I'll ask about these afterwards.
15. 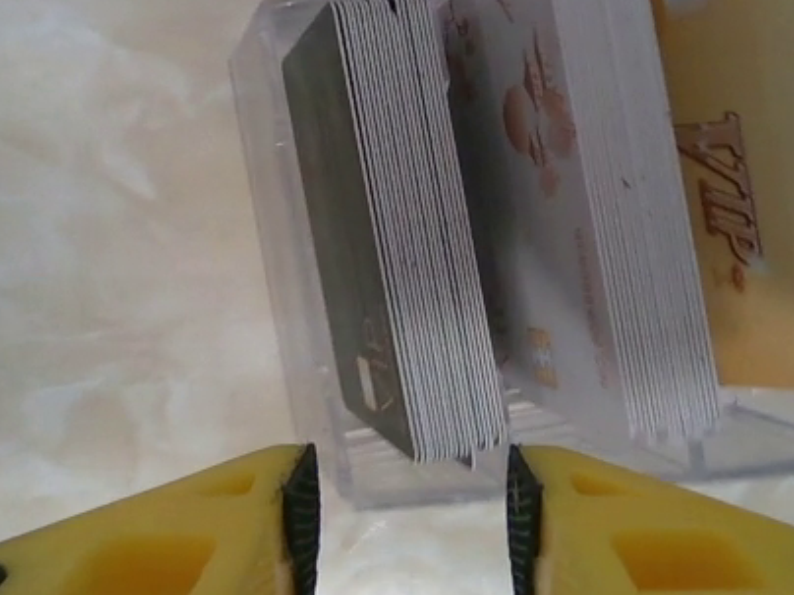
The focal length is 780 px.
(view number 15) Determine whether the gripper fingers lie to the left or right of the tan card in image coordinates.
left
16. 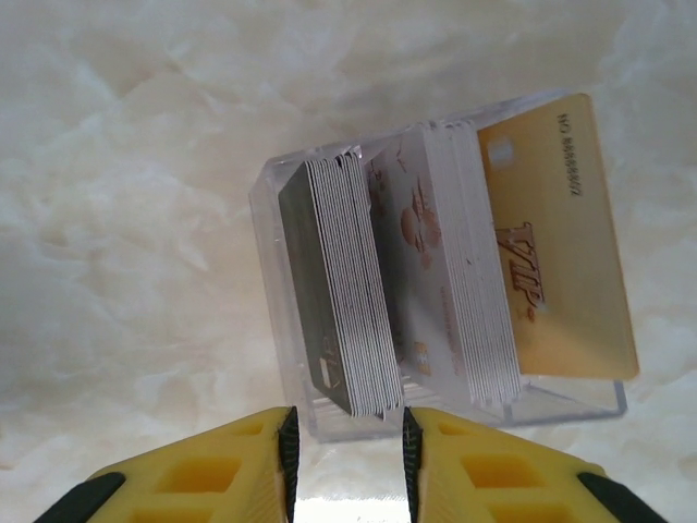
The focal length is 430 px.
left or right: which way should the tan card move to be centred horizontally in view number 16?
left
